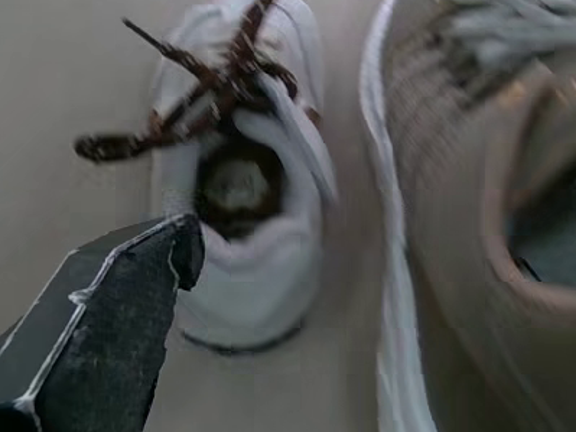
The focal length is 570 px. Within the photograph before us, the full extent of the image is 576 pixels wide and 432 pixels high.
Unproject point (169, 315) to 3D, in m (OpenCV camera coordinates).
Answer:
(-0.019, 0.016, 0.096)

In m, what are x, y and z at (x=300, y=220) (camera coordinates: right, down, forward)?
(0.004, 0.001, 0.172)

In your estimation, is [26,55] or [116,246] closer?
[116,246]

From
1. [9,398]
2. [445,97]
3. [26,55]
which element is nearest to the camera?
[9,398]

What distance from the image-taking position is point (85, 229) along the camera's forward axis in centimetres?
22.6

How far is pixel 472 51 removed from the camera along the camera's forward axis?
16.0 centimetres

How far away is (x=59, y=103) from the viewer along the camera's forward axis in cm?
25.5

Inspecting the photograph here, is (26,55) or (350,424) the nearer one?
(350,424)

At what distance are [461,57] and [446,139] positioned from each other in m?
0.034

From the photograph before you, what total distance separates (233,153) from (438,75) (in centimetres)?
6.9

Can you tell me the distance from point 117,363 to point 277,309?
0.112 m

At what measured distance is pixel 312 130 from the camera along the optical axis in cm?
18.4

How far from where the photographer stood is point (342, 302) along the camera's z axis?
0.693ft

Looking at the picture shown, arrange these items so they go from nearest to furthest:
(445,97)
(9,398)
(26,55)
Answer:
(9,398) < (445,97) < (26,55)

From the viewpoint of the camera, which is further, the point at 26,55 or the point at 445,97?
the point at 26,55

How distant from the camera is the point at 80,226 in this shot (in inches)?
8.92

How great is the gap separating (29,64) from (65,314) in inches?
9.14

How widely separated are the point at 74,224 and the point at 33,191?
0.078ft

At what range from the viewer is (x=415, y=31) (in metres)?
0.183

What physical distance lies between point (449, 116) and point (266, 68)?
0.064 metres

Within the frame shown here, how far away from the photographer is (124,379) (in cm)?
7.8

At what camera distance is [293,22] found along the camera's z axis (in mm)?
218

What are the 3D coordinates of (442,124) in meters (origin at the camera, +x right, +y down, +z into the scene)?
(0.042, -0.025, 0.148)
